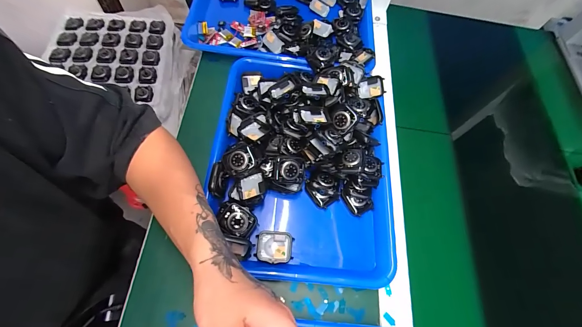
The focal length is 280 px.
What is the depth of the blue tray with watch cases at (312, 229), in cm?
39.5
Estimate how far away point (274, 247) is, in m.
0.350
